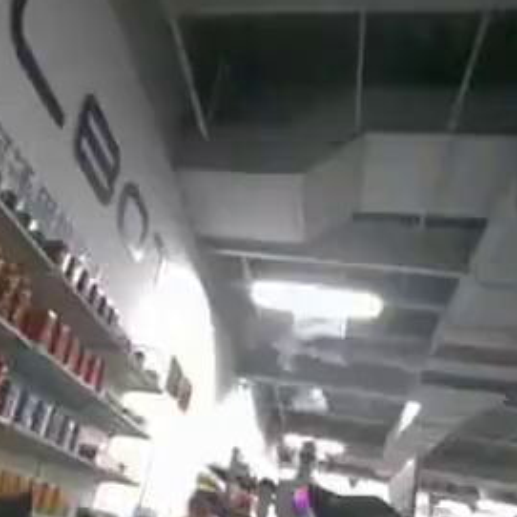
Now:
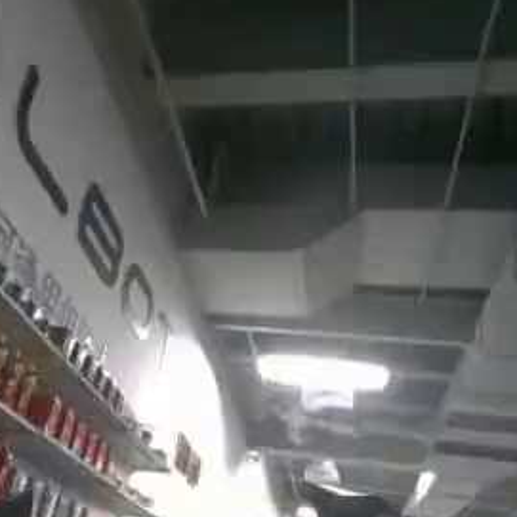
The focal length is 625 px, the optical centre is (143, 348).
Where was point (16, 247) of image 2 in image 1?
[10, 156]
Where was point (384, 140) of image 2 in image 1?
[393, 59]
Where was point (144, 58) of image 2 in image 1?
out of view
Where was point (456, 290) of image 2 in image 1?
[456, 220]
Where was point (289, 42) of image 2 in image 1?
out of view
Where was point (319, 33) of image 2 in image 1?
out of view
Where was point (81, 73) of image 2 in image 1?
out of view
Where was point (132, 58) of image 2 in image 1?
out of view
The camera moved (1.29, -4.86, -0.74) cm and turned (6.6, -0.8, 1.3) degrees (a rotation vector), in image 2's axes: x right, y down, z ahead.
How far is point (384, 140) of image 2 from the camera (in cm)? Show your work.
In image 1: (393, 59)
Lens distortion: small
Without the rotation = (393, 59) rotated by (-6.6, 0.8, -1.3) degrees = (386, 136)
Shift in y = 136 - 140 = -4 px, too small to triangulate
Depth ~ 446.9 cm
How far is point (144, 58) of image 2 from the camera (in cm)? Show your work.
In image 1: out of view, so can't triangulate
Depth ~ 395.1 cm
